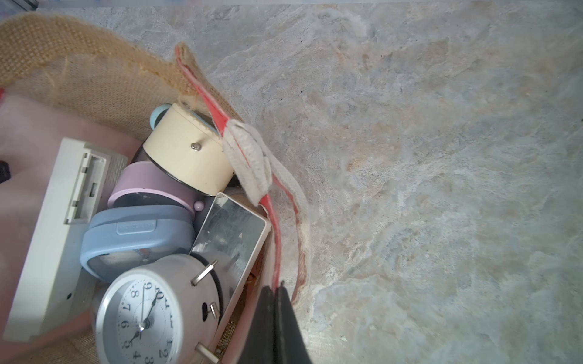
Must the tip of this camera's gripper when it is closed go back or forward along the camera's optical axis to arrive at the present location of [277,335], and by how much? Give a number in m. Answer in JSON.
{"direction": "back", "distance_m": 0.027}

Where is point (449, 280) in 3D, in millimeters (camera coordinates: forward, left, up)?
(288, -237, -130)

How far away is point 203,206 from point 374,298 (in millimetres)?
267

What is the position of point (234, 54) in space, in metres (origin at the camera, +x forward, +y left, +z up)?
(0.391, 0.090, 0.227)

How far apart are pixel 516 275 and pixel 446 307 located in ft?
0.34

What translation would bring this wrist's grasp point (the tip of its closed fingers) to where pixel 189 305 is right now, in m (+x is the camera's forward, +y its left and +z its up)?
(0.051, 0.067, -0.032)

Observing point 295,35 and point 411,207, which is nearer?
point 411,207

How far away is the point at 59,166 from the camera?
0.554 feet

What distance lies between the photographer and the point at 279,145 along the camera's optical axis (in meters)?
0.35

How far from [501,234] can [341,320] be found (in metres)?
0.26

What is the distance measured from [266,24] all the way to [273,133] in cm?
21.2

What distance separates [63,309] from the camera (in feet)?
0.58

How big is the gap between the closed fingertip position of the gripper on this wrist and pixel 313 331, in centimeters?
25.5

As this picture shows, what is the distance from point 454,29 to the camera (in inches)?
13.84

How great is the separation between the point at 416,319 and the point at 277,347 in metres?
0.32

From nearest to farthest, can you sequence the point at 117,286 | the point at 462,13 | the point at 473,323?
the point at 117,286 < the point at 473,323 < the point at 462,13

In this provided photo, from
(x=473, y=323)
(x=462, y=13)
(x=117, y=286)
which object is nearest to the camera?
(x=117, y=286)

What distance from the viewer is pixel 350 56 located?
0.36 m

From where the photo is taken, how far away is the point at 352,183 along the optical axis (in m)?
0.33

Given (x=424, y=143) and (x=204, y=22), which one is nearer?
(x=424, y=143)

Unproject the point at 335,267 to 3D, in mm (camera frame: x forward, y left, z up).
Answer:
(307, -81, -120)

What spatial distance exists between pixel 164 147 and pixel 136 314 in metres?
0.12

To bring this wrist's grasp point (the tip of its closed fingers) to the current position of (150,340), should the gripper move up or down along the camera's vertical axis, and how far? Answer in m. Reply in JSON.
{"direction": "down", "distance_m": 0.054}

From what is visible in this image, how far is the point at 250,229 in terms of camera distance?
186 mm

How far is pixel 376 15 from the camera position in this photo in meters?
0.37

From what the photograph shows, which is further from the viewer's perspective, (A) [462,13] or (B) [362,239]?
(A) [462,13]

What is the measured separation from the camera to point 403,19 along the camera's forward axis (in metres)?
0.36
